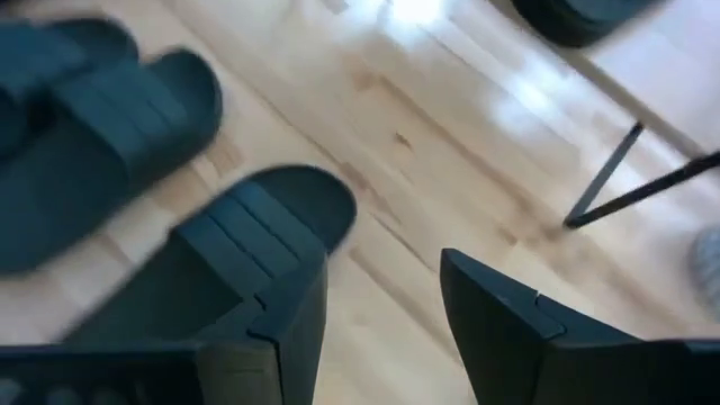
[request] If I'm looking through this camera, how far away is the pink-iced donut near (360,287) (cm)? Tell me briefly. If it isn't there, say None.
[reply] None
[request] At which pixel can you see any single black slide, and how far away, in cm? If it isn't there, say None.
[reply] (226,280), 26.1 cm
